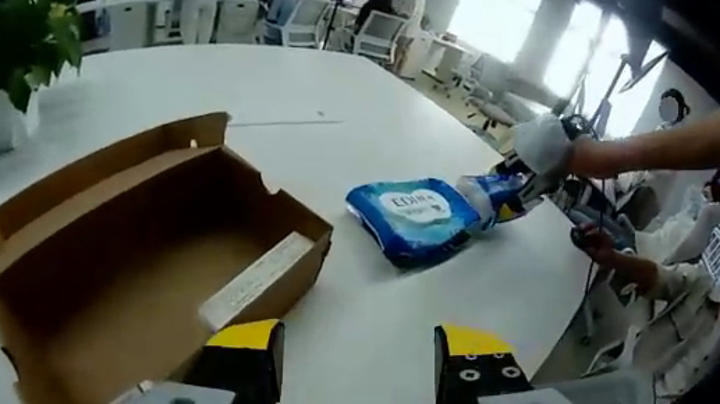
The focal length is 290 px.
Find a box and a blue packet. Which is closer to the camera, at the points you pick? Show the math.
Box: at (156, 241), depth ≈ 25.0 cm
Blue packet: at (419, 220), depth ≈ 35.6 cm
Comparison: 25.0 < 35.6
Closer to the camera: box
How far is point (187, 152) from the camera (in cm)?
28.4
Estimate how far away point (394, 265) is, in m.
0.345
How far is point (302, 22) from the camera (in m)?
2.300
